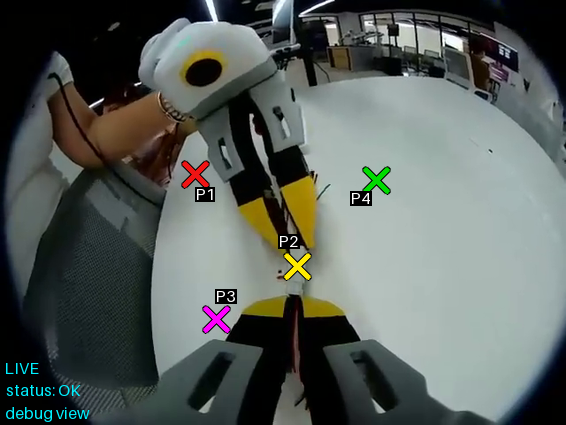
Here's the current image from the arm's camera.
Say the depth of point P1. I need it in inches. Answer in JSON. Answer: {"value_in": 12.2}
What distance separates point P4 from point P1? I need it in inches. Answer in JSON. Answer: {"value_in": 11.8}
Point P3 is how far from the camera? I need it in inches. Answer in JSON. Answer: {"value_in": 5.6}
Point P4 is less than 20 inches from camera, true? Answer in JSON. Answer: {"value": true}
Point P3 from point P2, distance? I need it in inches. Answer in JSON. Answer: {"value_in": 3.7}
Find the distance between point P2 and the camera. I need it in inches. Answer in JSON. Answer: {"value_in": 5.3}
